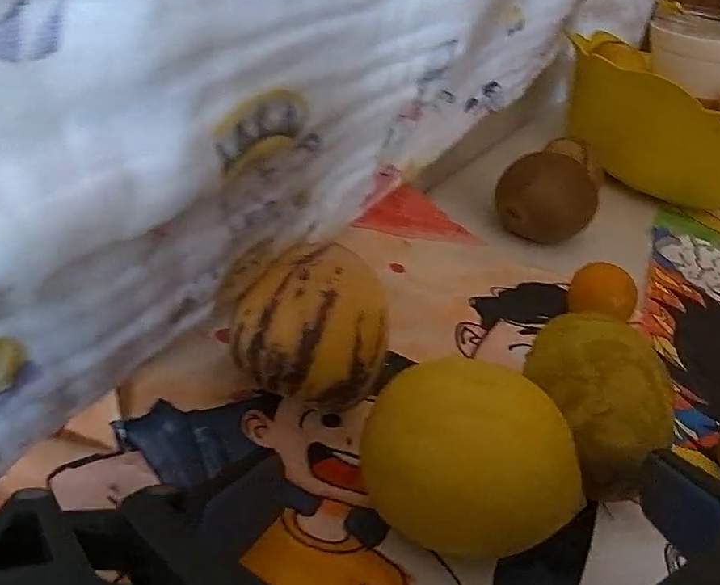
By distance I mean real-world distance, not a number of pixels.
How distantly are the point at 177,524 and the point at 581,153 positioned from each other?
368mm

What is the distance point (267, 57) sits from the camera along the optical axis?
12.6 centimetres

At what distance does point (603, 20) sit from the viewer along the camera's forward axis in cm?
47.8

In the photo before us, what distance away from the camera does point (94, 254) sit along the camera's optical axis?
4.13 inches

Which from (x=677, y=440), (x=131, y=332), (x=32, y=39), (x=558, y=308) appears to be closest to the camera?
(x=32, y=39)

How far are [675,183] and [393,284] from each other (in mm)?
267

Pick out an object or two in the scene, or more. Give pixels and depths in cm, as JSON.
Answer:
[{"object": "green-yellow pear", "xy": [608, 401], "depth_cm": 16.2}, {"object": "striped melon", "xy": [309, 332], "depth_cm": 16.8}, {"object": "yellow lemon", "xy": [470, 457], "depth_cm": 13.9}]

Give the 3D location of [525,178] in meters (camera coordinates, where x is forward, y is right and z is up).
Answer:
(0.318, 0.090, 0.063)

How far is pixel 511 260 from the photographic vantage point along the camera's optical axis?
30.8cm

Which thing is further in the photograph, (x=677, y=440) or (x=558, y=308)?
(x=558, y=308)

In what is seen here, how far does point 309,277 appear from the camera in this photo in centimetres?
17.6

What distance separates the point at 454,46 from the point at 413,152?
2.33 inches

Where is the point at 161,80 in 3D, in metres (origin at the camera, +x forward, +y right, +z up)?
(0.102, -0.038, 0.039)

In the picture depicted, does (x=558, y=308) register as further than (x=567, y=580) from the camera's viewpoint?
Yes

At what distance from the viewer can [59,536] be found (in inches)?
3.06

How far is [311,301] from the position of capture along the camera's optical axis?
0.171 m

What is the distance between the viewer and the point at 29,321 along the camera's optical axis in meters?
0.097

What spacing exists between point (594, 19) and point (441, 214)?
1.007 feet
